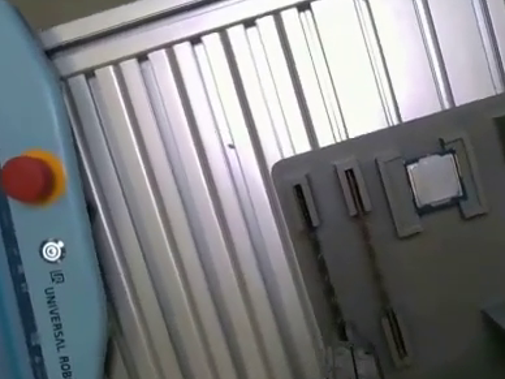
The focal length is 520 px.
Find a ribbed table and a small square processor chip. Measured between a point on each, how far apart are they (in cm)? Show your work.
Ribbed table: at (221, 132), depth ≈ 36.7 cm
Small square processor chip: at (432, 179), depth ≈ 34.9 cm
Gap in the image plane ≈ 15.0 cm
Depth gap = 36.7 - 34.9 = 1.8 cm
Distance = √(gap in the image plane² + depth gap²) = √(15.0² + 1.8²) = 15.1 cm
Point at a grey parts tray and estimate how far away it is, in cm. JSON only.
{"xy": [470, 263], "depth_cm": 36.5}
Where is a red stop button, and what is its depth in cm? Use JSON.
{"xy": [33, 176], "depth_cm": 31.9}
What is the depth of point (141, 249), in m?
0.38
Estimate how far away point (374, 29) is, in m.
0.36
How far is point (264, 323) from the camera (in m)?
0.38
